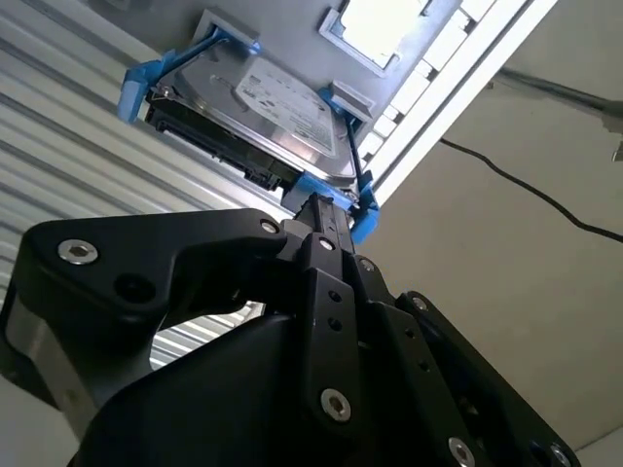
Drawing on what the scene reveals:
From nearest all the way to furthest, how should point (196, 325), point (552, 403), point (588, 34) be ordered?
point (196, 325) → point (588, 34) → point (552, 403)

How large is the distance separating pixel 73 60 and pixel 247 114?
0.207 m

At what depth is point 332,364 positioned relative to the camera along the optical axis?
7.3 cm

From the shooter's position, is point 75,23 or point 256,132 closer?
point 256,132

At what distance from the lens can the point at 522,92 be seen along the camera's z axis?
3.559 feet

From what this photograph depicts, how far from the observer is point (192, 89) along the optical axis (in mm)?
159

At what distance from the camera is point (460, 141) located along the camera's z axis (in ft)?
3.819

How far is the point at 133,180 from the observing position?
13.43 inches

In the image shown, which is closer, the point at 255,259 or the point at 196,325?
the point at 255,259

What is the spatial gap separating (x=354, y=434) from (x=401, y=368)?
0.023 m

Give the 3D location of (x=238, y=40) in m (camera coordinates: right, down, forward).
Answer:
(-0.047, -0.127, 0.255)

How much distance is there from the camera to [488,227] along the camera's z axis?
1336 millimetres

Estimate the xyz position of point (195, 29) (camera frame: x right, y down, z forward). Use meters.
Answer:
(-0.083, -0.145, 0.275)

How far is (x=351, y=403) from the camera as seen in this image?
67 mm

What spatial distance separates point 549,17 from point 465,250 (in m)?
0.743

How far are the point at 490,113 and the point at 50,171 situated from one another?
3.686 feet

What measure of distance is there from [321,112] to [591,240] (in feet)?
4.975

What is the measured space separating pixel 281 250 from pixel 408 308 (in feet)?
0.134

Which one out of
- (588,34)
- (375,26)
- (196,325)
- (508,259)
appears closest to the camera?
(375,26)

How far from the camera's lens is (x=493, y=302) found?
1.532 metres

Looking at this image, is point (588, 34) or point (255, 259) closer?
point (255, 259)

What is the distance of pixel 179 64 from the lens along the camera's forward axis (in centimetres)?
17.4

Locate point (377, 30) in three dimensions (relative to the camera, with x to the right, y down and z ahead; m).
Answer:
(0.046, -0.138, 0.262)
